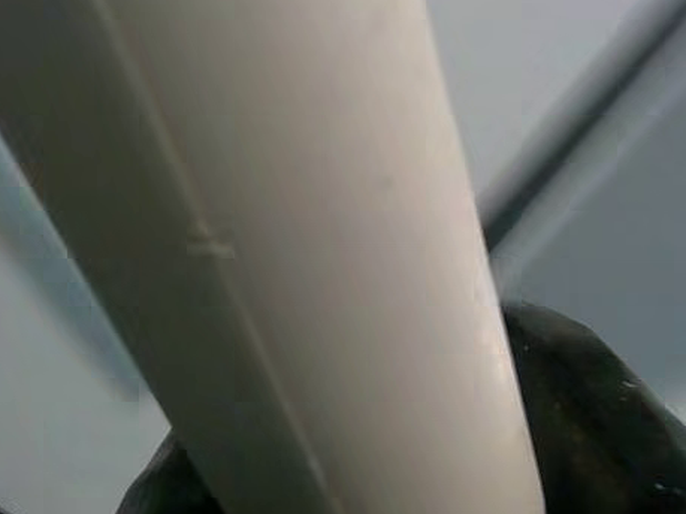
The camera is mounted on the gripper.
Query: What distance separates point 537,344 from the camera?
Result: approx. 68 millimetres
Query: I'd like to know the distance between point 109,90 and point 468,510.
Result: approx. 47 millimetres
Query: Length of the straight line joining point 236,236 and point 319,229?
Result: approx. 7 millimetres
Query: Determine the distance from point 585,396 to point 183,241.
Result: approx. 43 millimetres
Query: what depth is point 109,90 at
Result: approx. 45 millimetres
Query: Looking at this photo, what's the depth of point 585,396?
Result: approx. 62 millimetres
